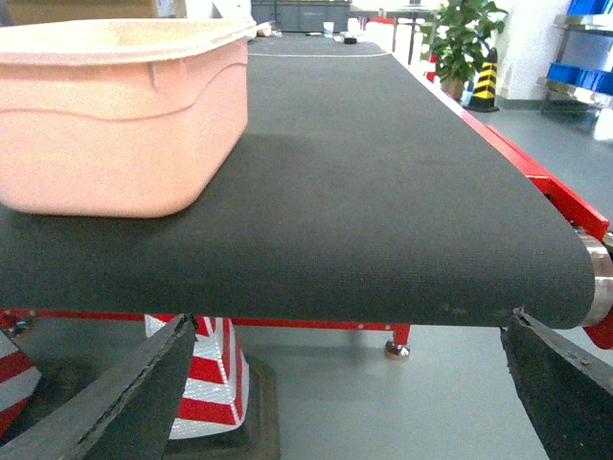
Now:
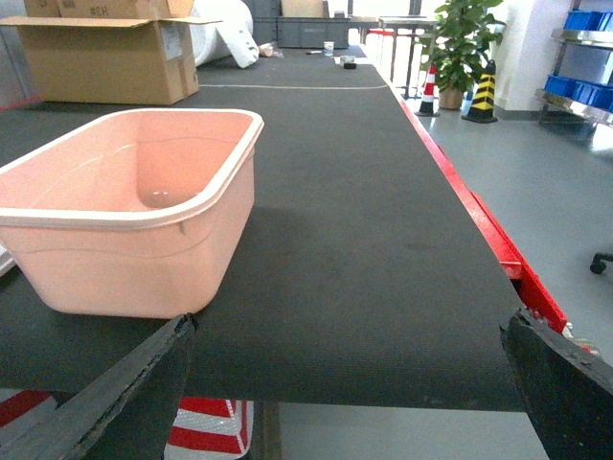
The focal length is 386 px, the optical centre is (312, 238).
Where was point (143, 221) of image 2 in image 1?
[99, 55]
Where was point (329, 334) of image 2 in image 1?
[332, 235]
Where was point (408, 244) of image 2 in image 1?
[420, 162]
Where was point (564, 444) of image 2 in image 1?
on the gripper
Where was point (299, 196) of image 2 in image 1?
[297, 127]
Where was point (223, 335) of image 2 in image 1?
[206, 235]
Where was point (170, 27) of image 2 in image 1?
out of view
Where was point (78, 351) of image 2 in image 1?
[33, 251]
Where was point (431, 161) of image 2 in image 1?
[439, 104]
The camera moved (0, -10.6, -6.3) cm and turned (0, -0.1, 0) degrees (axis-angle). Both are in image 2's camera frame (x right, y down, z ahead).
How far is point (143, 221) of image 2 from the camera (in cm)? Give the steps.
Match in image 1: (99, 55)
Lens distortion: small
Corrected for the turn = (99, 55) rotated by (0, 0.1, 0) degrees = (100, 55)
Parallax in y = 55 - 221 = -166 px
Pixels from centre = 55 - 238 = -183 px
Depth = (focal length · move down - pixels from centre · move ahead) / parallax = (386 · (-10.6) - (-183) · (-6.3)) / (-166) = (-4091.6 - 1152.9) / (-166) = -5244.5 / (-166) = 31.6 cm
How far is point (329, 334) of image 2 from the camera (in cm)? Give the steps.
Match in image 1: (332, 235)
Lens distortion: small
Corrected for the turn = (332, 235) rotated by (0, 0.1, 0) degrees = (333, 235)
Parallax in y = 235 - 334 = -99 px
Pixels from centre = 235 - 238 = -3 px
Depth = (focal length · move down - pixels from centre · move ahead) / parallax = (386 · (-10.6) - (-3) · (-6.3)) / (-99) = (-4091.6 - 18.9) / (-99) = -4110.5 / (-99) = 41.5 cm
